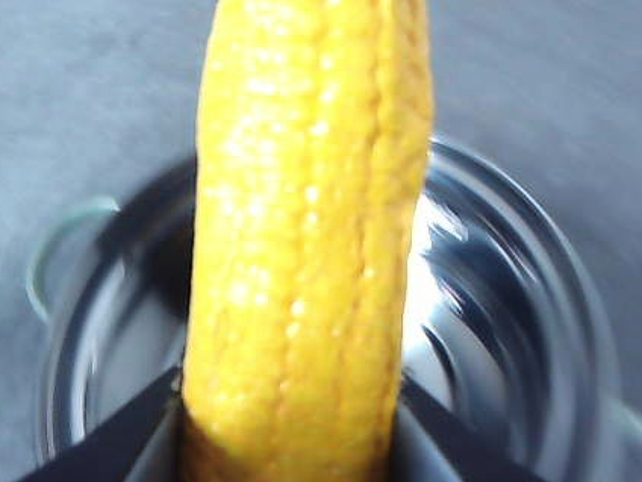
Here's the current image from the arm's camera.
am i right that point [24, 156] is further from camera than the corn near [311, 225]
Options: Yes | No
Yes
